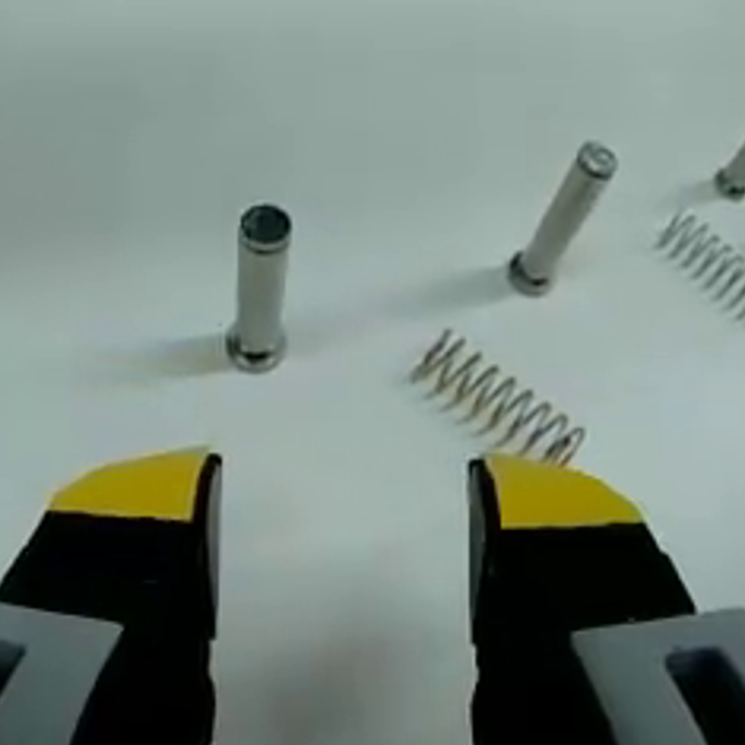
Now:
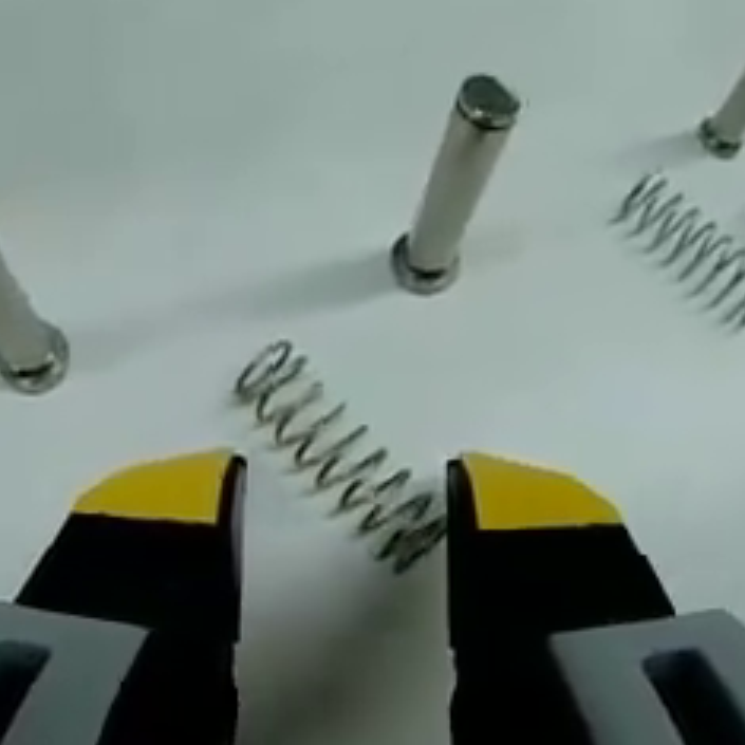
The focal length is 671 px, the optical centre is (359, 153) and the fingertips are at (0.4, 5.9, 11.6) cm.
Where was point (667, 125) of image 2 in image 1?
[691, 173]
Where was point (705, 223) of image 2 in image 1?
[723, 246]
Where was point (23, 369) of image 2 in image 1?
[254, 352]
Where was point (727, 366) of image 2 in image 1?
[737, 364]
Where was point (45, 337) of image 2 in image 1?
[271, 326]
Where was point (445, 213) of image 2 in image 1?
[555, 237]
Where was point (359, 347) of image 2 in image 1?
[494, 338]
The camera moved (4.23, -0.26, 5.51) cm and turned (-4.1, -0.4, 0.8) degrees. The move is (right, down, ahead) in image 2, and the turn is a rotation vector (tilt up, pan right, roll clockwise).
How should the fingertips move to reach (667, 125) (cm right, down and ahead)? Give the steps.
Match in image 1: (691, 173)
Lens distortion: too large to triangulate
Estimated depth ≈ 20.9 cm
Right of the camera ≈ 10.4 cm
Down from the camera ≈ -0.9 cm
From the fingertips = (right, down, depth) − fingertips = (10.4, -0.9, 20.9) − (0.4, 5.9, 11.6) = (10.0, -6.8, 9.3) cm
Would the fingertips close on that exact spot? no
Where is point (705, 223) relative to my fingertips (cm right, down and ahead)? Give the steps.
Match in image 1: (723, 246)
Lens distortion: too large to triangulate
Estimated depth ≈ 18.3 cm
Right of the camera ≈ 10.5 cm
Down from the camera ≈ 2.1 cm
From the fingertips = (right, down, depth) − fingertips = (10.5, 2.1, 18.3) − (0.4, 5.9, 11.6) = (10.1, -3.8, 6.7) cm
Would the fingertips close on that exact spot? no
